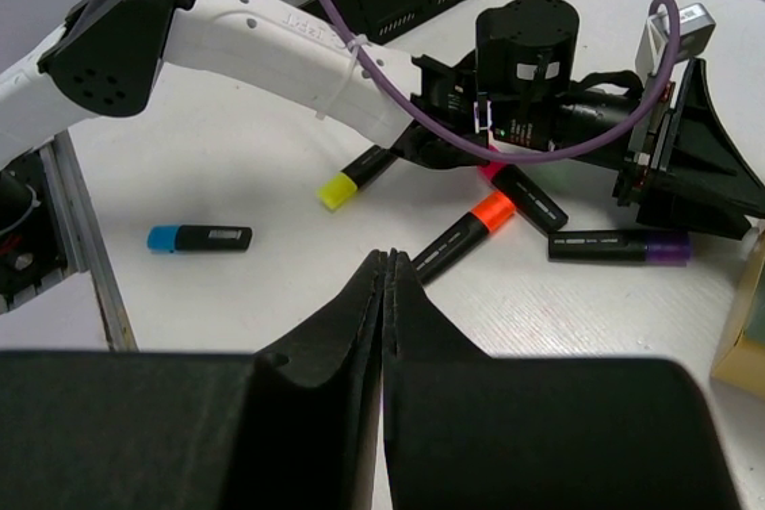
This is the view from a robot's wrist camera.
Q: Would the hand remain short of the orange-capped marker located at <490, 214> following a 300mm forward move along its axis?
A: No.
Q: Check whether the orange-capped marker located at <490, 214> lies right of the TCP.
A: Yes.
